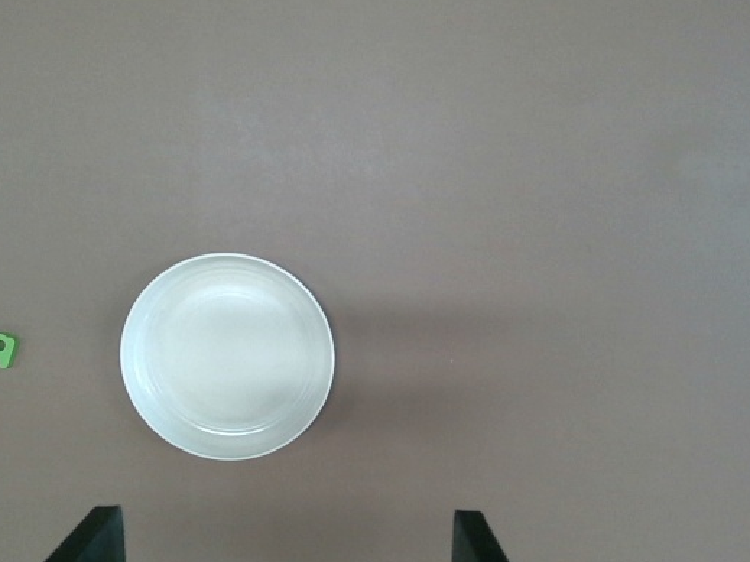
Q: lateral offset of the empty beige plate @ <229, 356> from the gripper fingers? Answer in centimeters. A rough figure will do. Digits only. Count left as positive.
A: 8
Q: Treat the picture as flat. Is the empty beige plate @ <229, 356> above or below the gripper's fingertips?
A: above
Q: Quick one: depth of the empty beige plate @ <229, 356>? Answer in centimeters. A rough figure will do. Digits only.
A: 54
